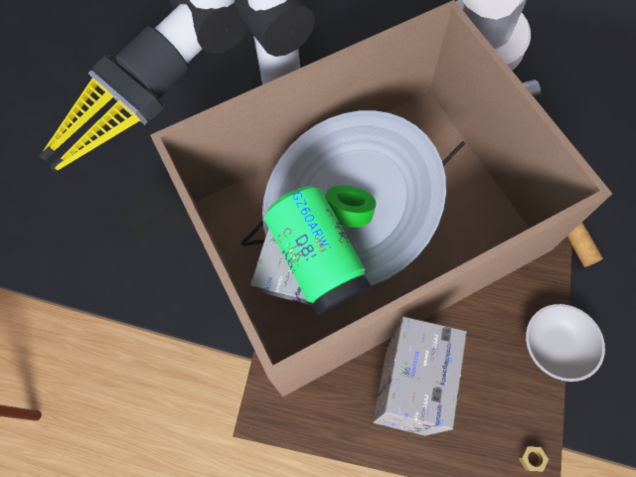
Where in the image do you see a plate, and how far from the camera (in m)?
[378,170], 0.664 m

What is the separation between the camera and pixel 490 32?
0.783 meters

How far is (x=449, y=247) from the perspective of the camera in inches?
28.96

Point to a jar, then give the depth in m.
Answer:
(317, 249), 0.547 m

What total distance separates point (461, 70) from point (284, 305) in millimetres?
382

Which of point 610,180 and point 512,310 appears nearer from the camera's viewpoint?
point 512,310

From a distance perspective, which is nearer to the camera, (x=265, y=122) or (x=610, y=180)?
(x=265, y=122)

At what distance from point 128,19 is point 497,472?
849 mm

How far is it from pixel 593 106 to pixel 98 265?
0.742 m

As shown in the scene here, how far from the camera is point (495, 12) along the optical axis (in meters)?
0.720

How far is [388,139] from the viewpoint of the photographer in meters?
0.664

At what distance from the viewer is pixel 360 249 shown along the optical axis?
63.9cm

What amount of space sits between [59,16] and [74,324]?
1028 millimetres

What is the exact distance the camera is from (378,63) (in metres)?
0.697

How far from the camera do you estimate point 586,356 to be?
67.2 centimetres

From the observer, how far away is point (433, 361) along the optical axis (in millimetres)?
524

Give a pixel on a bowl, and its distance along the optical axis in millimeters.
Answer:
(564, 343), 685 millimeters

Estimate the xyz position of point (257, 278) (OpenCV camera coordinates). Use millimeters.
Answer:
(-67, 45, 612)

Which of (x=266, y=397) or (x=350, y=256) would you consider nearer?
(x=350, y=256)

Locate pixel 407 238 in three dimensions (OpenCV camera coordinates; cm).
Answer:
(10.0, 0.1, 61.2)

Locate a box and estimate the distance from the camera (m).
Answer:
[420,378], 0.518 m
